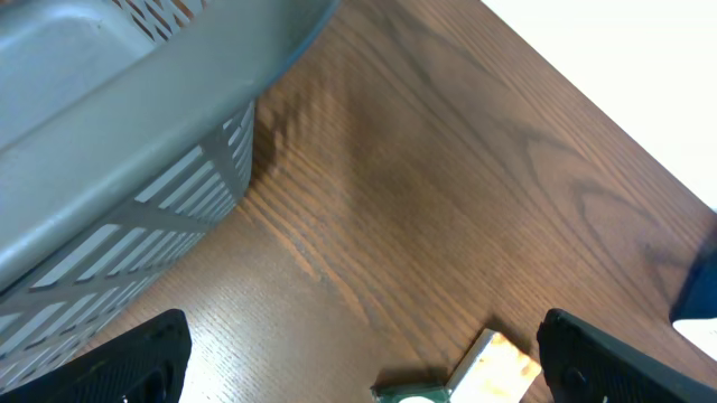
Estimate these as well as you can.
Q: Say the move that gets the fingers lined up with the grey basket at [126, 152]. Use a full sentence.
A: In its own frame, the gripper should go toward the grey basket by 5.1 cm to the left and 4.7 cm up.
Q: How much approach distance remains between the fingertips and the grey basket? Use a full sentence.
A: The along-axis distance from the fingertips to the grey basket works out to 0.5 cm.
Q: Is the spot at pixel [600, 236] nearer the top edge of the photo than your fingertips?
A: Yes.
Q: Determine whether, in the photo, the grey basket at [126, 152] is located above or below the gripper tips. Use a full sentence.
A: In the photo, the grey basket at [126, 152] is above the gripper tips.
